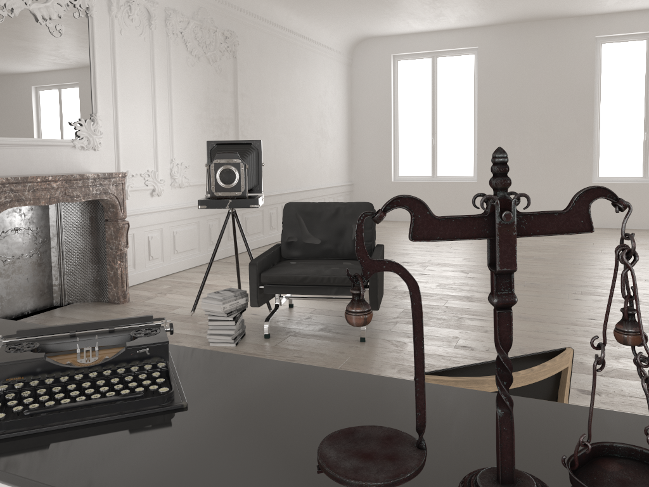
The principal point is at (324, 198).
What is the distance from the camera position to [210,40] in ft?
23.8

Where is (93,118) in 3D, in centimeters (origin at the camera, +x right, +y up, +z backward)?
(-227, 79, -550)

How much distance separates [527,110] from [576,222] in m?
10.6

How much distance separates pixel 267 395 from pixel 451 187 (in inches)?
414

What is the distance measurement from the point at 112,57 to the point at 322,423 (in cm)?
551

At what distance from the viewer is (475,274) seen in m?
6.36

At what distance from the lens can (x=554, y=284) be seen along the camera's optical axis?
5.85 m

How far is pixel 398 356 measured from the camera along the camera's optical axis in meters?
3.81

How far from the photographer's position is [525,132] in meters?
10.6

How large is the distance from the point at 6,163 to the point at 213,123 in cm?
303

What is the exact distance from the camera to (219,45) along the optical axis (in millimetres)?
7444

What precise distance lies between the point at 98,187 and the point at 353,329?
2572 mm

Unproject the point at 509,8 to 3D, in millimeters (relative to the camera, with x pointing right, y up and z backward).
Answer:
(3137, 3215, -9482)

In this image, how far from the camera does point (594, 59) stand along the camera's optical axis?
10079 millimetres

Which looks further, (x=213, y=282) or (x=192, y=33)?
(x=192, y=33)

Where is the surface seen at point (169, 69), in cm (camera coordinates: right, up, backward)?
(-180, 150, -652)

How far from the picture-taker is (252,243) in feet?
27.2

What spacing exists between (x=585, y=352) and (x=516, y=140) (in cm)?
744

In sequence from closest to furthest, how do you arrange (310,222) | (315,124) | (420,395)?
(420,395) → (310,222) → (315,124)

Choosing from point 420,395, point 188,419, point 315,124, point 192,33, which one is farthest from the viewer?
point 315,124

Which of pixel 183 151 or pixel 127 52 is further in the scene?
pixel 183 151

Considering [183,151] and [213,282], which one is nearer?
[213,282]

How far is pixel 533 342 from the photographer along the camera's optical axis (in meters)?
4.06
